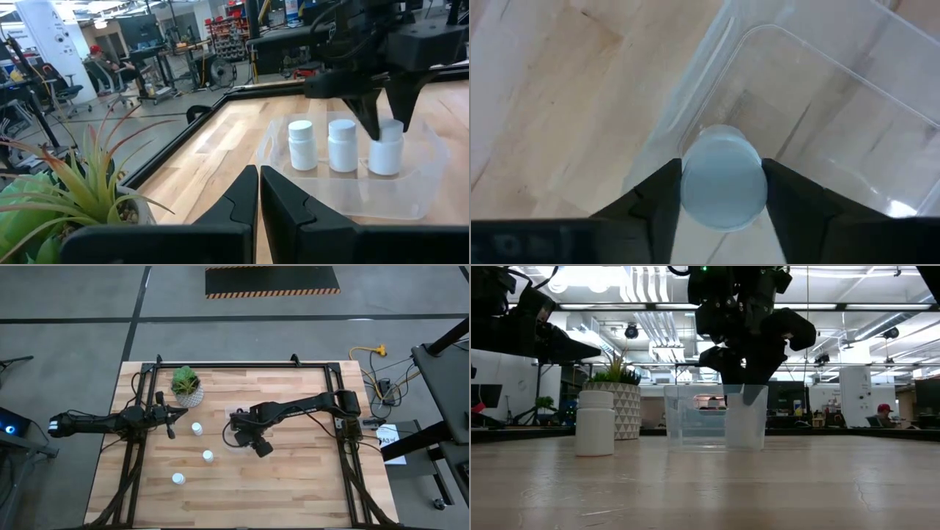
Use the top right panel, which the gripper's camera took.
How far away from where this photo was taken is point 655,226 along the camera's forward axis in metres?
0.063

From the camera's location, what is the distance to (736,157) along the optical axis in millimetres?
94

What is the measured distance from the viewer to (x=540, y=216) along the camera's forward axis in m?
0.177

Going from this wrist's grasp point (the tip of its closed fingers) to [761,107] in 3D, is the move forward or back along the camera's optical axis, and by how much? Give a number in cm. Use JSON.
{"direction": "forward", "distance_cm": 5.6}

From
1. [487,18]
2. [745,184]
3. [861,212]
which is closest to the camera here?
[861,212]

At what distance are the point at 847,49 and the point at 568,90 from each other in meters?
0.194

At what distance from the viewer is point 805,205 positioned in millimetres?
74

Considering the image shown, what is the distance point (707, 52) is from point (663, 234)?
0.408 ft

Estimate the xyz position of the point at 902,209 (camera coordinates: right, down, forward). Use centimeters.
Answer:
(14.6, 5.7, 17.3)

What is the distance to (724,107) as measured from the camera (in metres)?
0.166

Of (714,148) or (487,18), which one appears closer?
(714,148)

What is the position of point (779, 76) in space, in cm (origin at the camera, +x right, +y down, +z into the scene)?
(5.2, -3.8, 16.3)

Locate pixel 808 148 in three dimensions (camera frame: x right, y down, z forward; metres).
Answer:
(0.075, 0.012, 0.168)

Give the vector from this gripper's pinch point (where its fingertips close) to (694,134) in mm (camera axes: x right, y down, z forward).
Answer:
(-17, -16, 59)

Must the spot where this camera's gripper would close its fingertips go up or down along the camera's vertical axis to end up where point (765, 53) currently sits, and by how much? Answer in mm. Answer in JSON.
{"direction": "up", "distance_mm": 72}

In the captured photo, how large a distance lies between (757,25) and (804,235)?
0.438ft

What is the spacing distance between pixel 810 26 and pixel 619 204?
161mm

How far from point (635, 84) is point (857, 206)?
14.3cm

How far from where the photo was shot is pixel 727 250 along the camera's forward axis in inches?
7.03

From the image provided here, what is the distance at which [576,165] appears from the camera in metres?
0.172

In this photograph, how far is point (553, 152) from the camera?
0.560 ft

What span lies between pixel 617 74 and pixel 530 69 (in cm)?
6.1

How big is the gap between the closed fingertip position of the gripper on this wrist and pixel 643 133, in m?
0.081

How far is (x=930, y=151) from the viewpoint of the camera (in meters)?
0.168

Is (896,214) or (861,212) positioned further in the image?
(896,214)

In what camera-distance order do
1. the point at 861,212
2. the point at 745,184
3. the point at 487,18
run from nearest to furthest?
1. the point at 861,212
2. the point at 745,184
3. the point at 487,18

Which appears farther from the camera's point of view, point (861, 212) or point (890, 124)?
point (890, 124)
